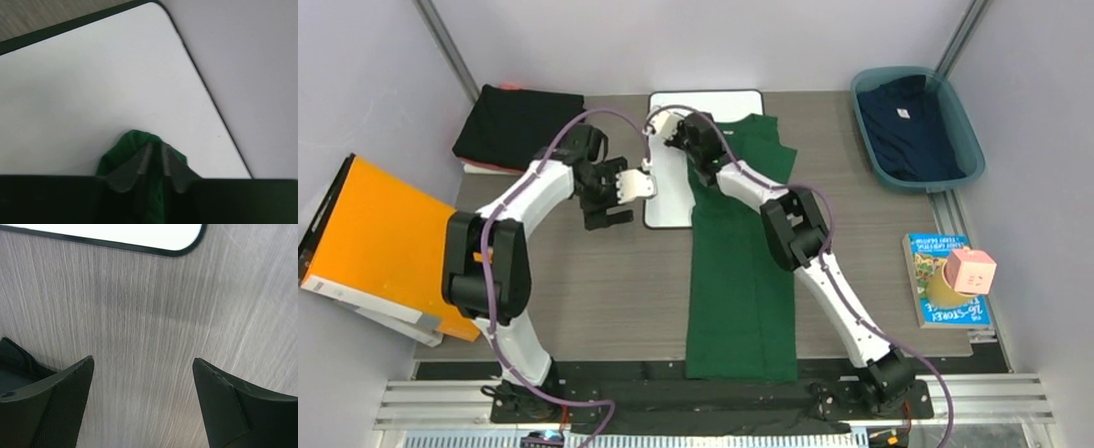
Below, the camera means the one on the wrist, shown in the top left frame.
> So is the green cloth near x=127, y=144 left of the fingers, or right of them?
left
